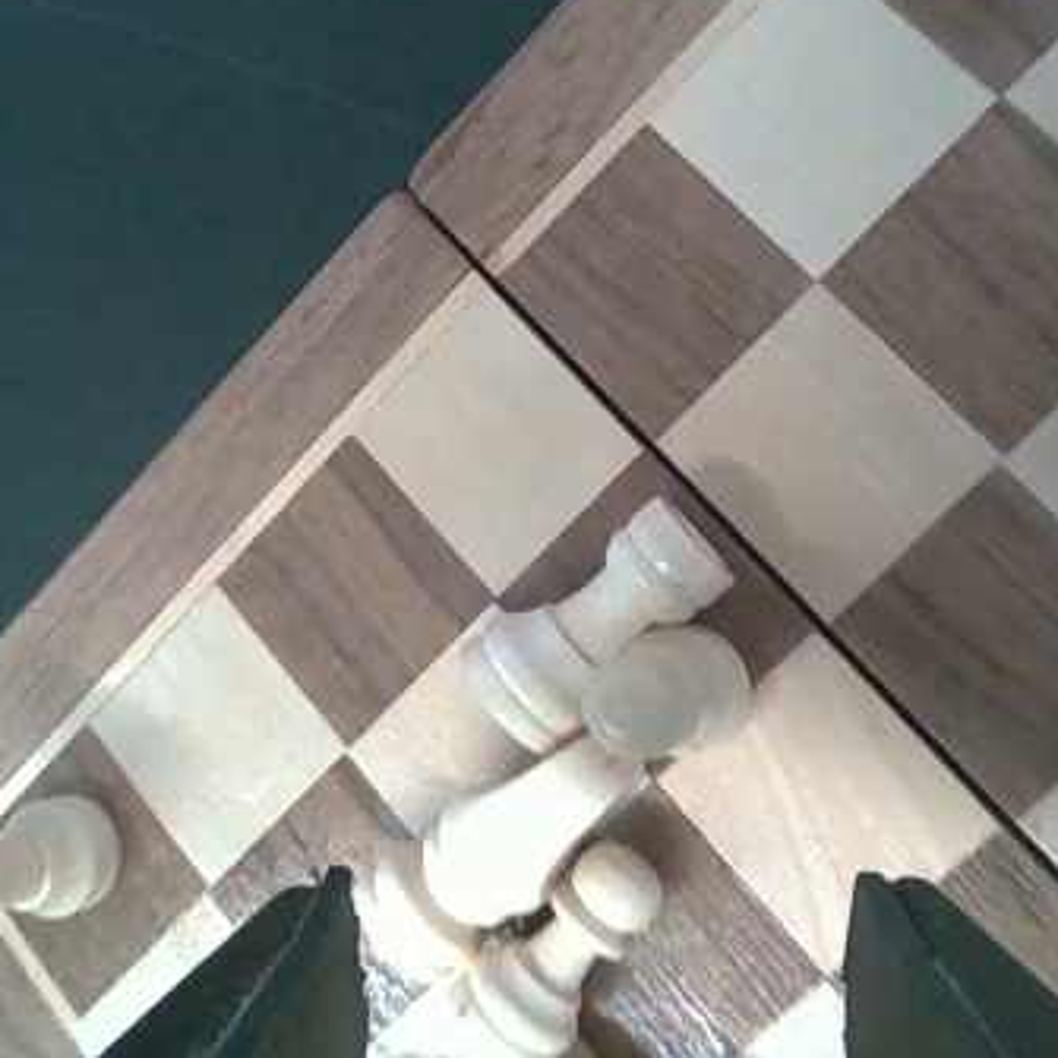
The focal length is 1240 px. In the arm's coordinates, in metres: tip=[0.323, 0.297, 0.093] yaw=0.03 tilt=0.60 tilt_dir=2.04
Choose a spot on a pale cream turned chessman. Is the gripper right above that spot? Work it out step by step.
Pale cream turned chessman: pixel (529, 661)
Spot straight below the gripper: (731, 827)
Offset right in the picture: about -0.020 m
Offset up in the picture: about 0.021 m
Picture right, in the arm's axes = (cos(yaw), sin(yaw)) = (cos(0.03), sin(0.03)) = (1.000, 0.030)
Picture up, in the arm's axes = (-sin(yaw), cos(yaw)) = (-0.030, 1.000)
Move = offset right * picture right + offset up * picture up = -0.020 * (1.000, 0.030) + 0.021 * (-0.030, 1.000) = (-0.021, 0.020) m
Goal = tip + move = (0.323, 0.297) + (-0.021, 0.020) = (0.302, 0.317) m
Distance to move = sqrt((-0.021)^2 + 0.020^2) = 0.029 m
Lined up (within 0.02 m)? 0.029 >= 0.02, so no
